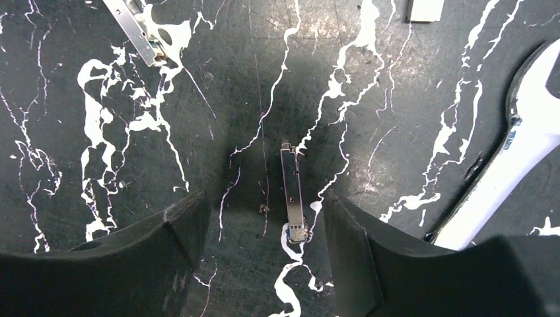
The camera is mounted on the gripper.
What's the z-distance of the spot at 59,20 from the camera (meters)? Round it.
0.15

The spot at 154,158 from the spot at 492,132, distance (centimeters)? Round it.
19

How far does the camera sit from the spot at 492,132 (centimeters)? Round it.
15

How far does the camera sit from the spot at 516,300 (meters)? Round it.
0.03

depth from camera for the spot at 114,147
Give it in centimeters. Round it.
17

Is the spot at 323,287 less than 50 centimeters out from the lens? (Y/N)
Y

